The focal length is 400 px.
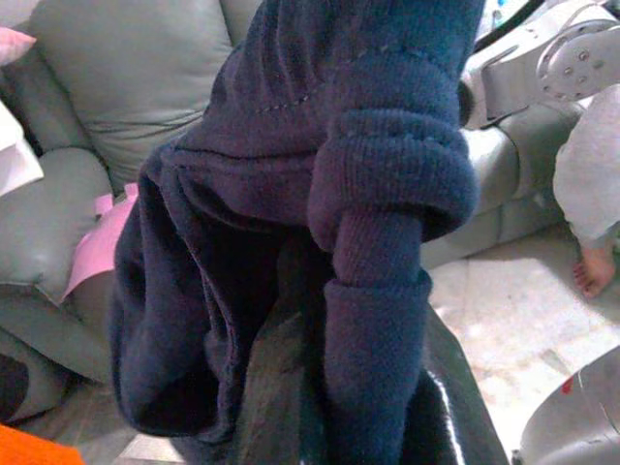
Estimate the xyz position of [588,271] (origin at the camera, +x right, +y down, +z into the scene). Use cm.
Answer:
(69.3, 9.9, 98.2)

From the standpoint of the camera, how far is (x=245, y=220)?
89 millimetres

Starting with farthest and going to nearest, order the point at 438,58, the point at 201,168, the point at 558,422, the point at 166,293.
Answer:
the point at 558,422 > the point at 166,293 > the point at 201,168 > the point at 438,58

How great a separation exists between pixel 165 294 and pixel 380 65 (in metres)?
0.090

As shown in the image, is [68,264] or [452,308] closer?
[68,264]

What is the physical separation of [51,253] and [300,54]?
952 millimetres

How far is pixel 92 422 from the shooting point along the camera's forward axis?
1.010 m

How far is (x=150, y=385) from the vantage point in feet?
0.419

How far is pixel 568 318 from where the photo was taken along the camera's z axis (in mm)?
947

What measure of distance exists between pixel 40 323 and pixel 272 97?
3.288 feet

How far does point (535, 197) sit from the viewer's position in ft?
3.281

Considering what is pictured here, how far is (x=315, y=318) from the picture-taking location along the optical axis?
6.7 cm

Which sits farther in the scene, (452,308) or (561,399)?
(452,308)

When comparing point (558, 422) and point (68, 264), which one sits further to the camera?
point (68, 264)

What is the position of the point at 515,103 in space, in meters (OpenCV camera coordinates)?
(0.153, -0.097, 0.294)

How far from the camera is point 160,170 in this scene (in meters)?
0.105

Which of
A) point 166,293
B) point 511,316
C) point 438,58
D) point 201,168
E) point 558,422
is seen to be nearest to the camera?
point 438,58

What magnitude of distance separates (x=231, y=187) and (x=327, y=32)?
37 mm

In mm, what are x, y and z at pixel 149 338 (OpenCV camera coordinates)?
(-51, 33, 122)

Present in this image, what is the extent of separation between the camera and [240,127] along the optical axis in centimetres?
8.4

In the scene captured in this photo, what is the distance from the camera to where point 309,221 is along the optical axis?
64mm

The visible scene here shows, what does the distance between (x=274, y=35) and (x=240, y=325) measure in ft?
0.220

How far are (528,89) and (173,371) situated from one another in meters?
0.300
